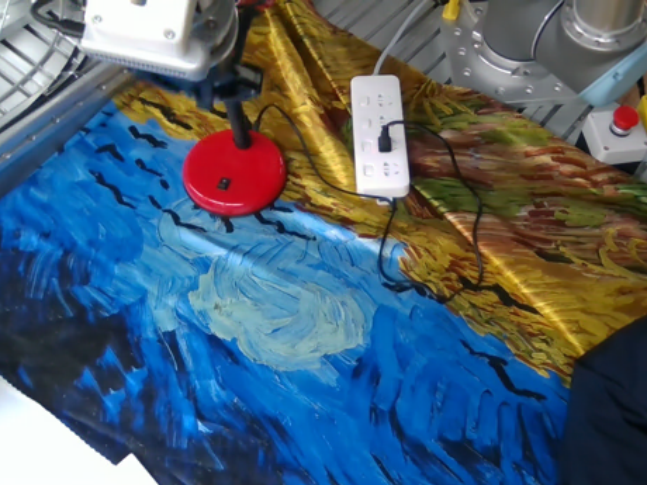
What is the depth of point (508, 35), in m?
0.955
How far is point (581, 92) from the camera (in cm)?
90.1
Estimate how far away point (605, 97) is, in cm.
87.7
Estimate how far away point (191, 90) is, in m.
0.626
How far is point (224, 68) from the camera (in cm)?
56.4
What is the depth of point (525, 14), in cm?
91.1
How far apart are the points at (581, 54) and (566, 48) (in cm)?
2.8
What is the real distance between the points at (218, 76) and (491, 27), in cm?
54.0
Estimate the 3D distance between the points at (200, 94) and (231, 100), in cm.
3.5
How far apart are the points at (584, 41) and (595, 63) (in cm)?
3.8
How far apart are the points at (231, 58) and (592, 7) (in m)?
0.460
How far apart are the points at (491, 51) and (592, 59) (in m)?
0.198
